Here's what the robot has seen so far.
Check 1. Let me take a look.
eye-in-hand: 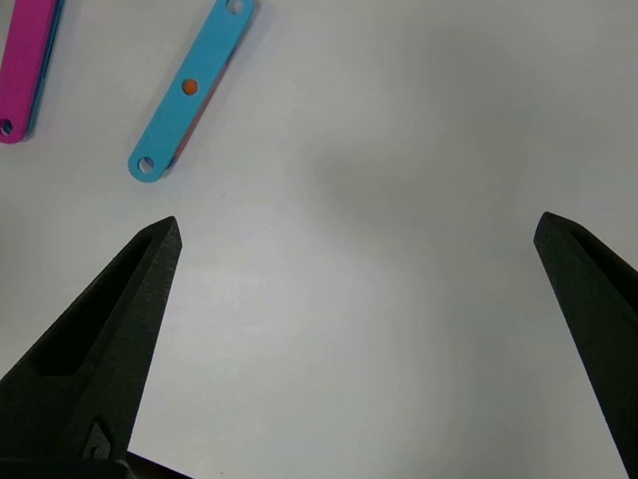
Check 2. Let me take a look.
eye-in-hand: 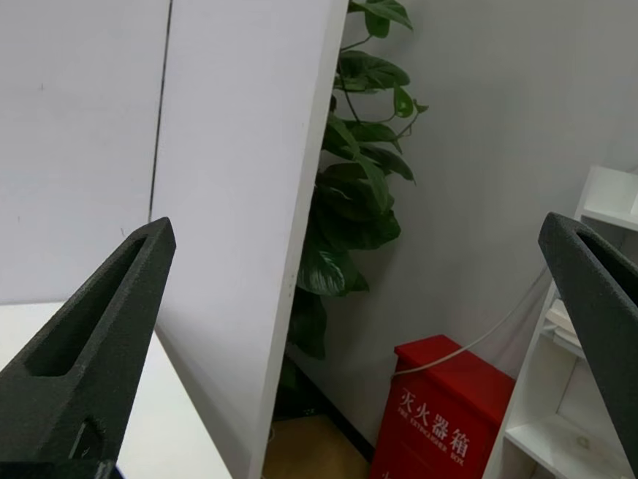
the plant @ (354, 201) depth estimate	41.3 inches.
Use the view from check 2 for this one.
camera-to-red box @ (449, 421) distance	43.9 inches.
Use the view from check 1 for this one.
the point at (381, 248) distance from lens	11.1 inches.
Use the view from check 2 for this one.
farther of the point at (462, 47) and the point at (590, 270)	The point at (462, 47).
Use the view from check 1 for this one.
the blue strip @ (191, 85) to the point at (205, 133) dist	1.1 inches.
